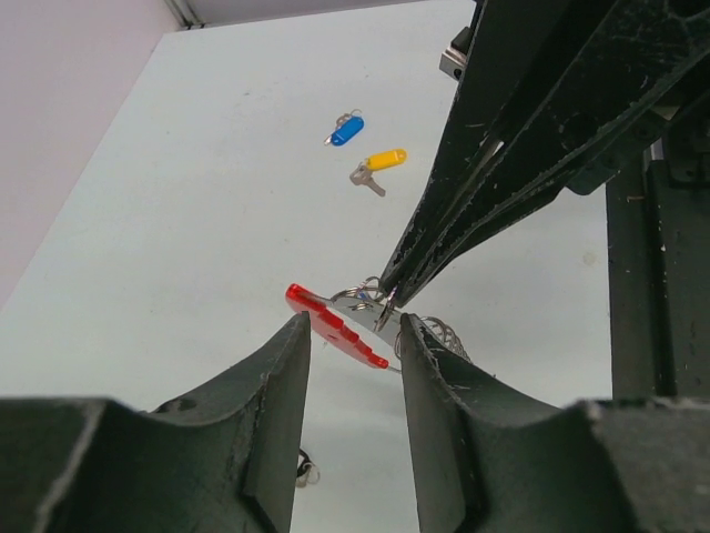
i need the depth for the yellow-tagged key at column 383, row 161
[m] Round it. The depth is 0.50 meters.
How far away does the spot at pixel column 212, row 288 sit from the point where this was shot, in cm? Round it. The depth is 49 centimeters.
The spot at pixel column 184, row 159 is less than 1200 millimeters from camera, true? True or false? True
